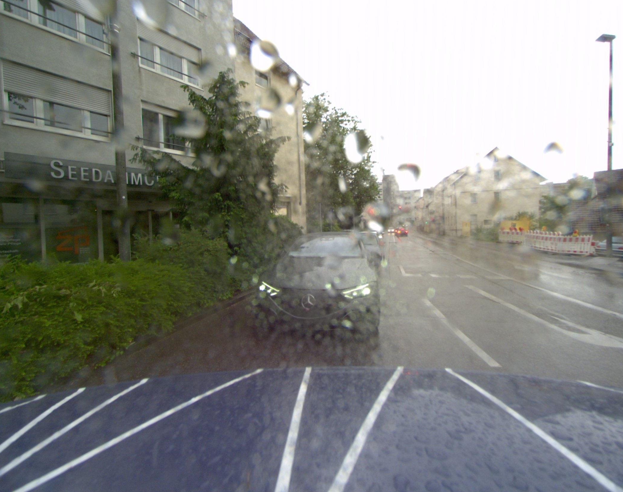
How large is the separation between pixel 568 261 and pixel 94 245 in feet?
65.1

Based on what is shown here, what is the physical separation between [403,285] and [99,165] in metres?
9.50

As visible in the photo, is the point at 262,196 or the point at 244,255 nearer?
the point at 244,255

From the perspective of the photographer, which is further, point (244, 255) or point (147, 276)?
point (244, 255)

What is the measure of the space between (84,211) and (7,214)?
27.9 ft

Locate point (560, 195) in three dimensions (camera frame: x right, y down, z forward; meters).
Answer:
(58.97, -11.88, 64.10)

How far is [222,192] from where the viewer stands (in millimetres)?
6449

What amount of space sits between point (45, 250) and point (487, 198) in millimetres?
42670

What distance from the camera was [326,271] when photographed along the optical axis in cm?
441

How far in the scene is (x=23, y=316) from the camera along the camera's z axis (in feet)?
8.83

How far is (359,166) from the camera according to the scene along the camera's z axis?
2757 centimetres

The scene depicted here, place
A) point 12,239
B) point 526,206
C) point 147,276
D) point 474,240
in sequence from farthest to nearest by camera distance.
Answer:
point 526,206, point 474,240, point 12,239, point 147,276

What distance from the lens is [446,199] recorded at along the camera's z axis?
148ft

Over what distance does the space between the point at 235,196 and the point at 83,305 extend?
4.80 m

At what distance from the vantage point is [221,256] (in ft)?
18.9

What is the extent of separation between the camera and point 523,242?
2137 centimetres

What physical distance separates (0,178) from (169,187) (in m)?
3.78

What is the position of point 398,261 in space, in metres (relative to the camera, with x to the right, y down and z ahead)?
(4.39, 0.75, 13.78)

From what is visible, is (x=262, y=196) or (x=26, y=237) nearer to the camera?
(x=262, y=196)

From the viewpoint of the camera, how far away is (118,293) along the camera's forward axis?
12.2 ft

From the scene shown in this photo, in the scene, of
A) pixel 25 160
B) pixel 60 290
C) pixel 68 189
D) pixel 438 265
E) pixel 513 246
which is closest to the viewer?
pixel 60 290

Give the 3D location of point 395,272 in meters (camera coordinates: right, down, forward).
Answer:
(3.22, 0.99, 10.45)

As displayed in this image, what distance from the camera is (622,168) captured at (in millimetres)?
36504
